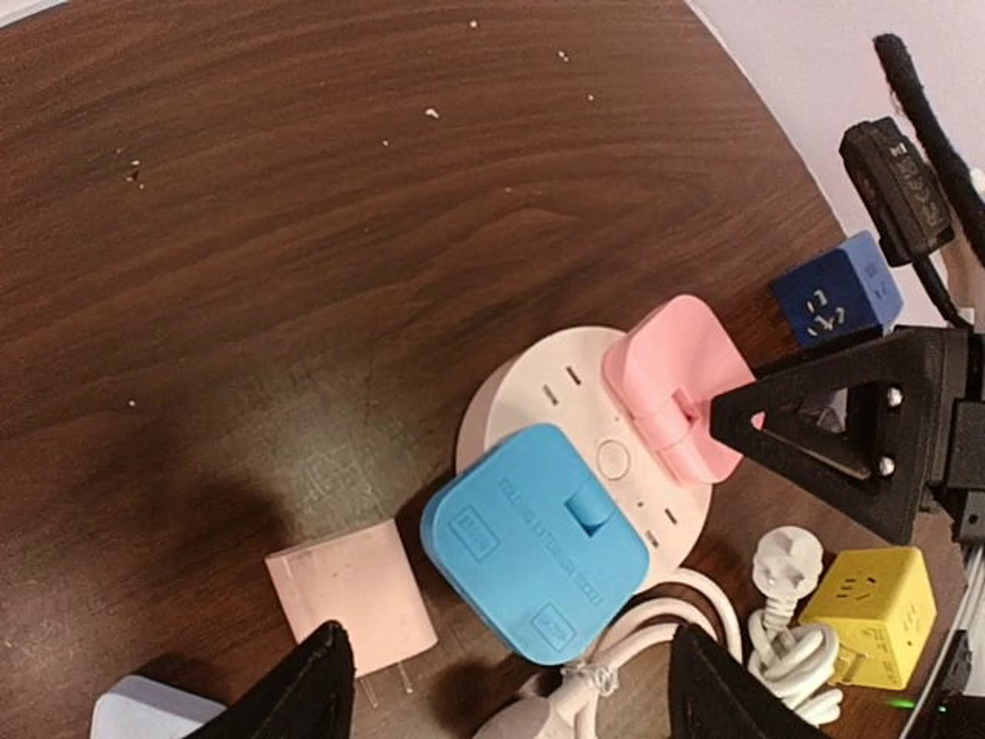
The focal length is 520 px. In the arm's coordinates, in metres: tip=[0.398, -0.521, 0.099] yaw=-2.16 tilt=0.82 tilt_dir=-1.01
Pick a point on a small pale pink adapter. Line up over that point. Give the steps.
Small pale pink adapter: pixel (351, 593)
Going straight down, the gripper lands at: (429, 613)
Error right in the picture ~ -0.024 m
Error up in the picture ~ 0.006 m
Picture right, in the arm's axes = (cos(yaw), sin(yaw)) = (cos(-2.16), sin(-2.16)) = (-0.556, -0.831)
Picture up, in the arm's axes = (-sin(yaw), cos(yaw)) = (0.831, -0.556)
Move = error right * picture right + error up * picture up = -0.024 * (-0.556, -0.831) + 0.006 * (0.831, -0.556) = (0.018, 0.017) m
Target = tip + move = (0.398, -0.521) + (0.018, 0.017) = (0.416, -0.504) m
Distance to move = sqrt(0.018**2 + 0.017**2) = 0.025 m
Lined up before moving (within 0.02 m)? 0.025 >= 0.02, so no
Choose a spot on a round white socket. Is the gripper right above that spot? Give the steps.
Round white socket: pixel (531, 393)
Going straight down, the gripper lands at: (429, 613)
Error right in the picture ~ 0.032 m
Error up in the picture ~ 0.072 m
Picture right, in the arm's axes = (cos(yaw), sin(yaw)) = (cos(-2.16), sin(-2.16)) = (-0.556, -0.831)
Picture up, in the arm's axes = (-sin(yaw), cos(yaw)) = (0.831, -0.556)
Move = error right * picture right + error up * picture up = 0.032 * (-0.556, -0.831) + 0.072 * (0.831, -0.556) = (0.042, -0.067) m
Target = tip + move = (0.398, -0.521) + (0.042, -0.067) = (0.440, -0.588) m
Distance to move = sqrt(0.042**2 + (-0.067)**2) = 0.079 m
Lined up (within 0.02 m)? 0.079 >= 0.02, so no
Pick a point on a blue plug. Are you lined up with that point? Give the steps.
Blue plug: pixel (531, 539)
Going straight down, the gripper lands at: (429, 613)
Error right in the picture ~ 0.025 m
Error up in the picture ~ 0.024 m
Picture right, in the arm's axes = (cos(yaw), sin(yaw)) = (cos(-2.16), sin(-2.16)) = (-0.556, -0.831)
Picture up, in the arm's axes = (-sin(yaw), cos(yaw)) = (0.831, -0.556)
Move = error right * picture right + error up * picture up = 0.025 * (-0.556, -0.831) + 0.024 * (0.831, -0.556) = (0.006, -0.034) m
Target = tip + move = (0.398, -0.521) + (0.006, -0.034) = (0.404, -0.555) m
Distance to move = sqrt(0.006**2 + (-0.034)**2) = 0.035 m
Lined up (within 0.02 m)? 0.035 >= 0.02, so no
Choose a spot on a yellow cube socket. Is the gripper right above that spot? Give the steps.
Yellow cube socket: pixel (878, 608)
Going straight down, the gripper lands at: (429, 613)
Error right in the picture ~ 0.223 m
Error up in the picture ~ -0.026 m
Picture right, in the arm's axes = (cos(yaw), sin(yaw)) = (cos(-2.16), sin(-2.16)) = (-0.556, -0.831)
Picture up, in the arm's axes = (-sin(yaw), cos(yaw)) = (0.831, -0.556)
Move = error right * picture right + error up * picture up = 0.223 * (-0.556, -0.831) + (-0.026) * (0.831, -0.556) = (-0.146, -0.171) m
Target = tip + move = (0.398, -0.521) + (-0.146, -0.171) = (0.252, -0.692) m
Distance to move = sqrt((-0.146)**2 + (-0.171)**2) = 0.225 m
Lined up (within 0.02 m)? 0.225 >= 0.02, so no
